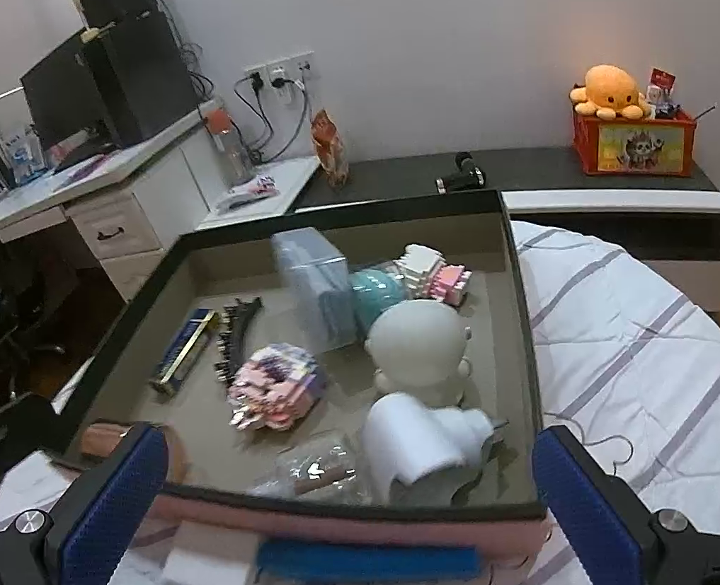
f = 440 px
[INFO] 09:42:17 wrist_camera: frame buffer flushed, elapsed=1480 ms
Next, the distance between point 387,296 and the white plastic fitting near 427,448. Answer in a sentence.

The real-world distance between point 387,296 and the white plastic fitting near 427,448 is approximately 10.7 centimetres.

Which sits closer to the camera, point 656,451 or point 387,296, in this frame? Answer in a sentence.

Between point 656,451 and point 387,296, the one more in the foreground is point 656,451.

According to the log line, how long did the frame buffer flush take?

The frame buffer flush took 1480 ms.

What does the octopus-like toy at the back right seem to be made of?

Soft plush fabric

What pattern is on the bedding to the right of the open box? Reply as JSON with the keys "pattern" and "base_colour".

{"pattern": "stripes", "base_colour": "white"}

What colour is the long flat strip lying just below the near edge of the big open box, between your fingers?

Blue

